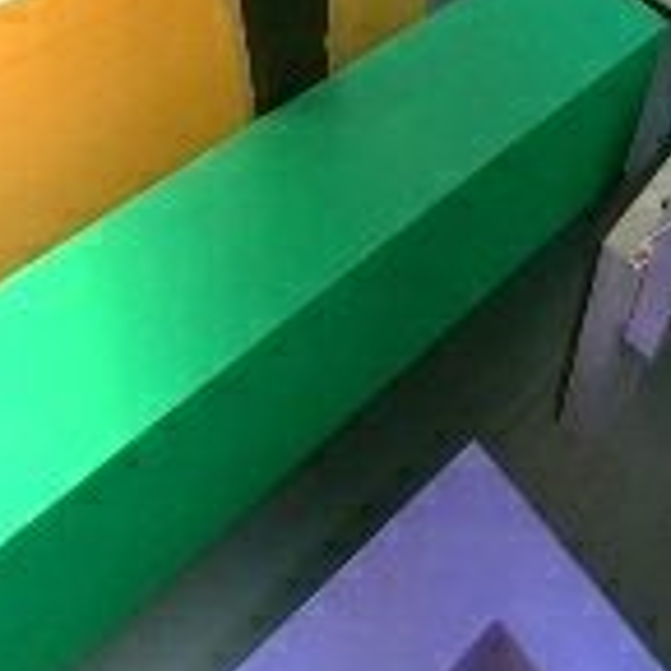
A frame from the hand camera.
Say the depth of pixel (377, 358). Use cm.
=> ~16.0 cm.
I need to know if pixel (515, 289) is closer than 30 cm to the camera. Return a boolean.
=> True
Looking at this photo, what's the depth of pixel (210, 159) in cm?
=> ~14.9 cm.
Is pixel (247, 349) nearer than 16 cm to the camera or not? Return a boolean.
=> True
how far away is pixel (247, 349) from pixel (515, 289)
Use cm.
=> ~8.5 cm.
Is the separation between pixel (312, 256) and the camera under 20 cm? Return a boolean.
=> True
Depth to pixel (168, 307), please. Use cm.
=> ~13.0 cm.
